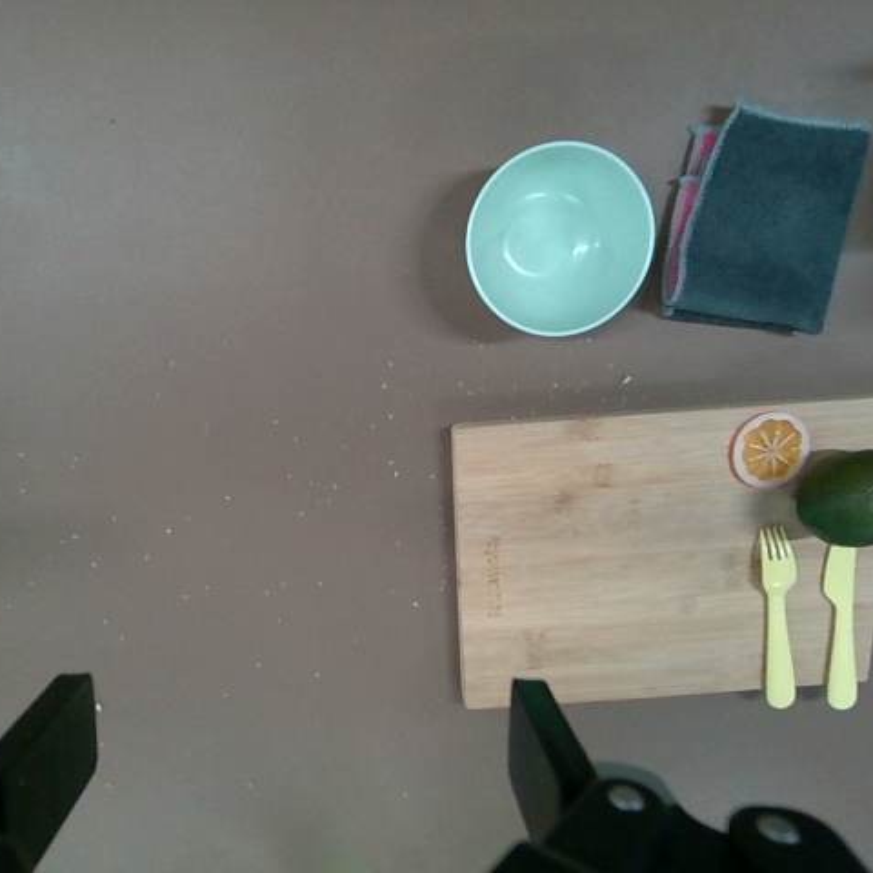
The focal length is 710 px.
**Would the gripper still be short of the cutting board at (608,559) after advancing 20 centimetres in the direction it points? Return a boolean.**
true

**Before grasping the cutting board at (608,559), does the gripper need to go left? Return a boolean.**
false

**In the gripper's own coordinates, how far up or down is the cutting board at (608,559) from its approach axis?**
7.5 centimetres down

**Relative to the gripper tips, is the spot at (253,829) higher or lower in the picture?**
lower

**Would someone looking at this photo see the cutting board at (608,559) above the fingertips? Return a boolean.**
true

